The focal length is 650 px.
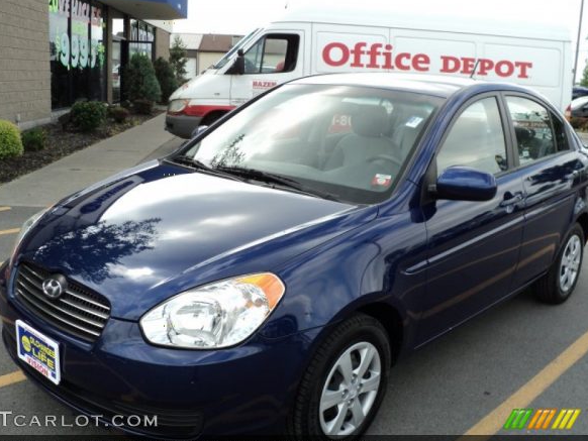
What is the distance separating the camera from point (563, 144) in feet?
15.4

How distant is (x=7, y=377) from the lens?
11.0ft

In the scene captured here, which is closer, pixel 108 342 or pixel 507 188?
pixel 108 342

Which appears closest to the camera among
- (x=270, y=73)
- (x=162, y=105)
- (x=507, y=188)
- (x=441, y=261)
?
(x=441, y=261)

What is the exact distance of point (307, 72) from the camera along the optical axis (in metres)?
11.7

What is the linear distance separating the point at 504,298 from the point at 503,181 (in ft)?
2.37

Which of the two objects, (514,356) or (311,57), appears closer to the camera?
(514,356)

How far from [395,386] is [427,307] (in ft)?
1.89

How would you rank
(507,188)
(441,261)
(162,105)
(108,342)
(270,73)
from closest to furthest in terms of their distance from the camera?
(108,342), (441,261), (507,188), (270,73), (162,105)

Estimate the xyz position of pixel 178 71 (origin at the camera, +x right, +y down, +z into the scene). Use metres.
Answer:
(-6.43, -8.32, 35.92)

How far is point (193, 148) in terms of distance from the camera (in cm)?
398

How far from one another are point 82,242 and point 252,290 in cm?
81

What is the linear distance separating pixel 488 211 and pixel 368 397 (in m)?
1.29

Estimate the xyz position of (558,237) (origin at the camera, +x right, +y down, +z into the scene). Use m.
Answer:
(1.82, 0.12, 4.49)

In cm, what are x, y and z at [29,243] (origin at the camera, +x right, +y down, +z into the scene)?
(-118, 10, 289)

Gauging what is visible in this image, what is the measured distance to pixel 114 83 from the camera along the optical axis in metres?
20.6

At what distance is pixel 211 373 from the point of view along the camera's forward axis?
2.29 m

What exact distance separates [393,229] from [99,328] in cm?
135

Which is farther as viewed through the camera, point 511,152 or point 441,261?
point 511,152

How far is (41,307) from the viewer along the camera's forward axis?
2642 millimetres

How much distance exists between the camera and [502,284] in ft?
12.6

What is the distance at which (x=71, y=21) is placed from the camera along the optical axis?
16.0 meters

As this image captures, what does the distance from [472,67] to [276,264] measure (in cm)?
1074
